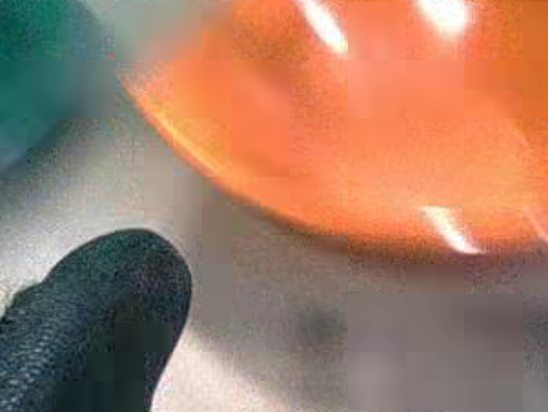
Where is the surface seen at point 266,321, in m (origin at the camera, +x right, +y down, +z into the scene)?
(-0.002, 0.035, 0.224)

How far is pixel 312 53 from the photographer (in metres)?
0.295

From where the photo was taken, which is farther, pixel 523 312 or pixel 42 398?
pixel 523 312

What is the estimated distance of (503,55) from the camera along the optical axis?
0.287 meters

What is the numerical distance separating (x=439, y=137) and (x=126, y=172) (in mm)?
117

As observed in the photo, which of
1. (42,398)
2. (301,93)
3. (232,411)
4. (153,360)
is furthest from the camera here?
(301,93)

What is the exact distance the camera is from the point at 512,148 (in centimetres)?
26.3

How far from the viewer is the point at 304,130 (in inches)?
10.88

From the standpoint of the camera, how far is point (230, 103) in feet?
0.842

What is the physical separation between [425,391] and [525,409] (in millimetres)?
27

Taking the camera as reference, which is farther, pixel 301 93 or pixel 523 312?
pixel 301 93

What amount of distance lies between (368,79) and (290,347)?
0.126 metres

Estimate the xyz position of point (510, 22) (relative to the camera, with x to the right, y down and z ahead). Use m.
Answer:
(0.095, -0.073, 0.287)

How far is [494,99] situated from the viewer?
283 millimetres

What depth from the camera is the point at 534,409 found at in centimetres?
19.4

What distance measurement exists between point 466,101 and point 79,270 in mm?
230

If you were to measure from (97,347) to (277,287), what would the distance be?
15.9cm

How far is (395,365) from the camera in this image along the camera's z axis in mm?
208

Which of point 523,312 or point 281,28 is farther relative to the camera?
point 281,28

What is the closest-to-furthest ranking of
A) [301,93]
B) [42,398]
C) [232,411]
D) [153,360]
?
1. [42,398]
2. [153,360]
3. [232,411]
4. [301,93]

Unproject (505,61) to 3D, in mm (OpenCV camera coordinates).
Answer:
(92, -57, 286)

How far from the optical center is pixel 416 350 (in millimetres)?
210
